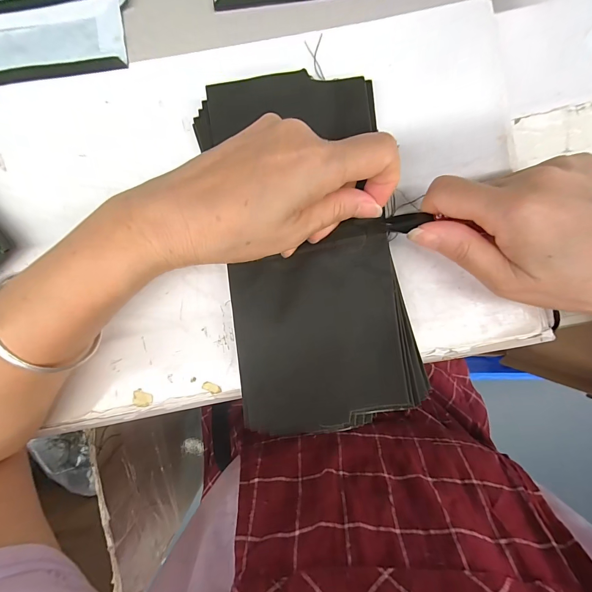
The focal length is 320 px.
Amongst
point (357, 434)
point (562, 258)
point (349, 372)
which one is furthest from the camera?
point (357, 434)

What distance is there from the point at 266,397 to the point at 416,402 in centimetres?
10.3

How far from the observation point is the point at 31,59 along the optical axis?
235 mm

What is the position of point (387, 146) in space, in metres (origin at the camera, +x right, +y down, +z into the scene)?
(0.046, -0.076, 0.161)

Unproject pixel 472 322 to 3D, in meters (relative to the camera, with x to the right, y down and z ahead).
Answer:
(0.128, 0.019, 0.229)

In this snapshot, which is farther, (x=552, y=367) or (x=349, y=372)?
(x=552, y=367)

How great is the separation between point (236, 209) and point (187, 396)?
0.15m

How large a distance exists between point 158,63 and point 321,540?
0.34m

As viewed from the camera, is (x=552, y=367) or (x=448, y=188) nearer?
(x=448, y=188)

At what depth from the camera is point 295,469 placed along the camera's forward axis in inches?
9.55

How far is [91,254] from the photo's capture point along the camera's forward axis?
15.4cm

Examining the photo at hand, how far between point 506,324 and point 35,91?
1.262 ft

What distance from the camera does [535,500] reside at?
0.737ft

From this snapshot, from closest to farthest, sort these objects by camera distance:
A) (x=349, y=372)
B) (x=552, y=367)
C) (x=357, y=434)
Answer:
1. (x=349, y=372)
2. (x=357, y=434)
3. (x=552, y=367)

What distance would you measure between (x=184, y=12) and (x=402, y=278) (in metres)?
0.25

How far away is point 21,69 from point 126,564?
1.515ft

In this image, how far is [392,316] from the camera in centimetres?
21.2

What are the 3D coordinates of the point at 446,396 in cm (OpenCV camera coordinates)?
(20.4, 13.5, 43.0)

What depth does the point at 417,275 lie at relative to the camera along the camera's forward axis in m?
0.23

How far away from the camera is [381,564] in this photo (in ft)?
0.58

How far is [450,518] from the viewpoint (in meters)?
0.20

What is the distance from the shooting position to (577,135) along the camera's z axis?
0.25 m
